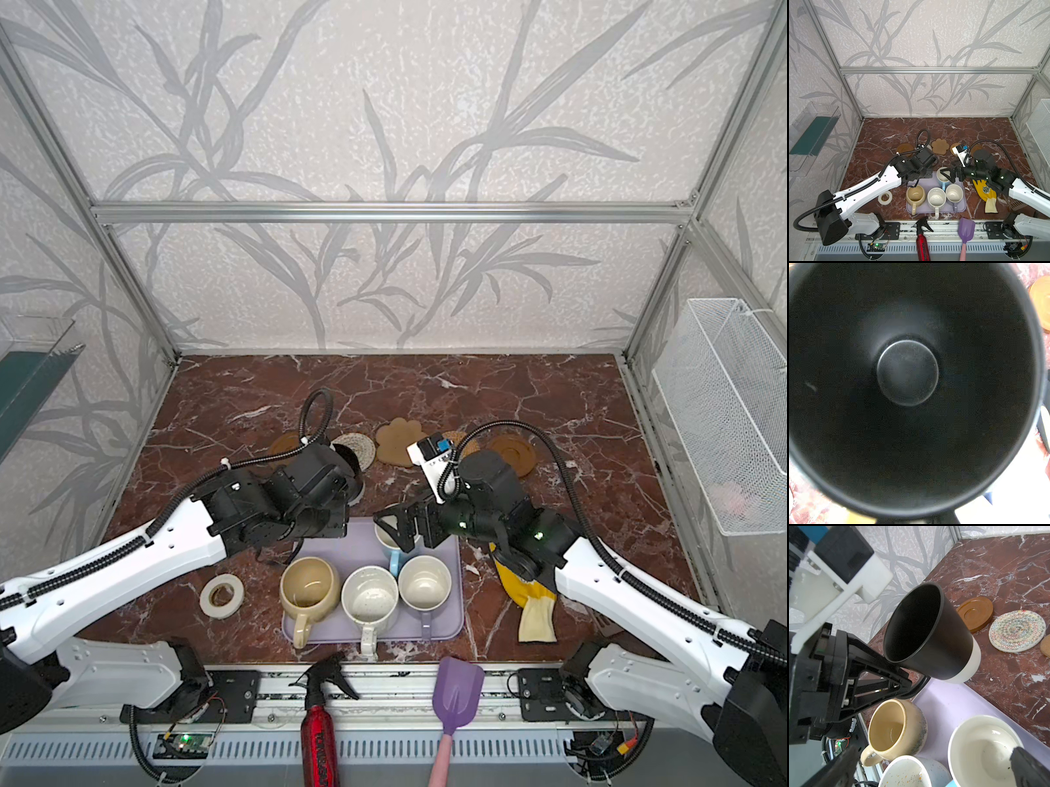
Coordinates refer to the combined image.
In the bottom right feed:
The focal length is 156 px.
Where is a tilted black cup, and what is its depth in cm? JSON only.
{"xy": [932, 633], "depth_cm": 13.2}
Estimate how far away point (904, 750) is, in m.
0.26
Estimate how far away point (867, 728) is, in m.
0.42
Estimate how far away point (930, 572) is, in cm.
72.3
